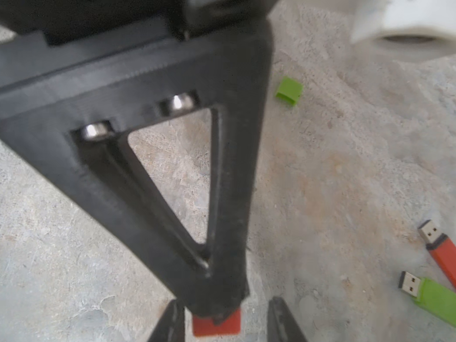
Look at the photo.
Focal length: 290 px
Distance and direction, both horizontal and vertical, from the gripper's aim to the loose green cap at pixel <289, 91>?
Move 4.9 cm right and 1.7 cm up.
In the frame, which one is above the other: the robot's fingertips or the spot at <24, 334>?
The robot's fingertips appear above the spot at <24, 334> in the frame.
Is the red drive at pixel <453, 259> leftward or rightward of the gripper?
right
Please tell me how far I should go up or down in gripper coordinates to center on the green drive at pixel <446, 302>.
You'd move 9.4 cm down.
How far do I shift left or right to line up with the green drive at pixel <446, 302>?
Estimate: 15.2 cm right.
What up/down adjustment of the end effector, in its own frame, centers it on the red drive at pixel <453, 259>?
Move the gripper 7.7 cm down.
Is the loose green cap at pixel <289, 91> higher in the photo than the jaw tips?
Yes.
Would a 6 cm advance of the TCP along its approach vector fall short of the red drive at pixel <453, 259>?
yes
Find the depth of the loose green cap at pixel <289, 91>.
About 23.7 cm from the camera.
